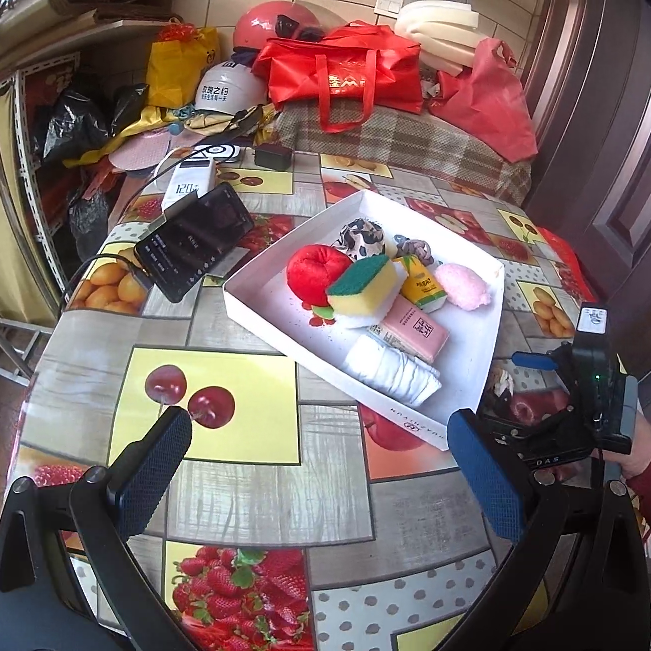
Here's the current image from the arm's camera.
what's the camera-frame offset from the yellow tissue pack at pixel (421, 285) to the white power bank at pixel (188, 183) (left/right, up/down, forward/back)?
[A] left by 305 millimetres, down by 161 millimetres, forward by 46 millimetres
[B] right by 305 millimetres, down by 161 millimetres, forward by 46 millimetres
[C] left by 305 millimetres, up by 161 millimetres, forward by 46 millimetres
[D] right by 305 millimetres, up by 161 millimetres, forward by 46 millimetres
C
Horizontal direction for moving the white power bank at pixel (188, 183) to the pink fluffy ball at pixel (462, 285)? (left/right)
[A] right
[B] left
A
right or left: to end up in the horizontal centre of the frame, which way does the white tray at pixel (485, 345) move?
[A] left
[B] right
A
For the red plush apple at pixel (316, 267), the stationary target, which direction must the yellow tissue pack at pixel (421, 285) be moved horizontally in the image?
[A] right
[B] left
B
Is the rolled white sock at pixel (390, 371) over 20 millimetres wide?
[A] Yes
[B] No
A
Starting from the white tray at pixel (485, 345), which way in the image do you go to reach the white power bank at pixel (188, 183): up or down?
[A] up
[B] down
A
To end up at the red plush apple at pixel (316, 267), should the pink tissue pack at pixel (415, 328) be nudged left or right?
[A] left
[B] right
A
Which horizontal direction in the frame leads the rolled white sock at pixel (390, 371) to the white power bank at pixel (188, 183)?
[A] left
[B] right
A
